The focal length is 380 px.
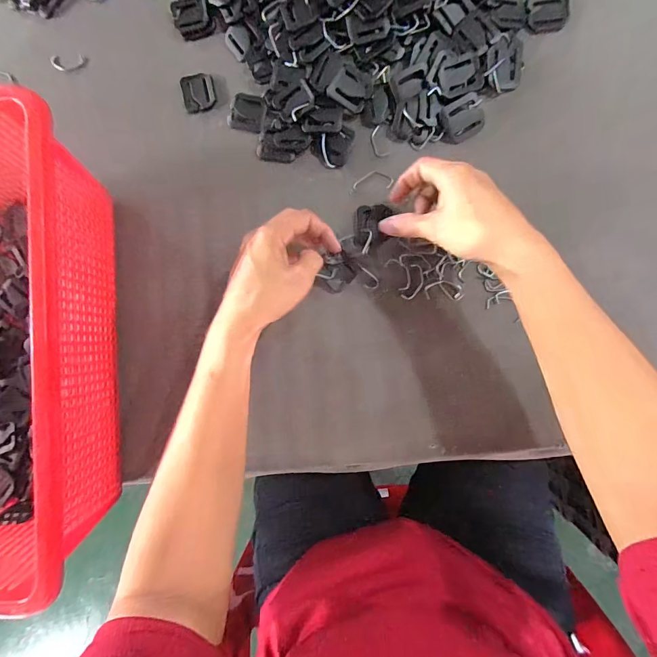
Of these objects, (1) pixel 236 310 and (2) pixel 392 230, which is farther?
(2) pixel 392 230

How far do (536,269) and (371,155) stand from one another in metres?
0.20

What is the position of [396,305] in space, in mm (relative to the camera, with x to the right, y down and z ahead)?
(67, -22, 368)

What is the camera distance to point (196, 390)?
0.27 meters

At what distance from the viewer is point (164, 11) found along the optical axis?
39.8 cm

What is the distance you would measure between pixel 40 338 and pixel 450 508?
45.6cm

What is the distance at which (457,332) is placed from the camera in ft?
1.20

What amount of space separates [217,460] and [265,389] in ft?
0.33

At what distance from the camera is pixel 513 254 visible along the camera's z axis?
25.6 cm

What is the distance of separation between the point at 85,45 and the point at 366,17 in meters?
0.31

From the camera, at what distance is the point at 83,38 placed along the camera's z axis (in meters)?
0.41

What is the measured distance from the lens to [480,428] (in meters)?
0.36

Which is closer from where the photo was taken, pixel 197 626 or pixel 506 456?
pixel 197 626

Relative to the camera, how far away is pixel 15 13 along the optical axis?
1.386ft

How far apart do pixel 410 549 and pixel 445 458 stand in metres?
0.11

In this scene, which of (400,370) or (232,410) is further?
(400,370)

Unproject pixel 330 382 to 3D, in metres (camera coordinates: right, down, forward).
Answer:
(0.002, 0.053, 0.370)

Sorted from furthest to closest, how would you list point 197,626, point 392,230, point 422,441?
point 422,441, point 392,230, point 197,626

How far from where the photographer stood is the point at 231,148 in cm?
38.7

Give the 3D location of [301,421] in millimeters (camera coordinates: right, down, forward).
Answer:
(-26, 91, 366)

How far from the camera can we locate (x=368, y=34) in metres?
0.36

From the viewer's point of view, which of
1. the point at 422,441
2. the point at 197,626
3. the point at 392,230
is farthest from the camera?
the point at 422,441

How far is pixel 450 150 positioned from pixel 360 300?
17.1 cm
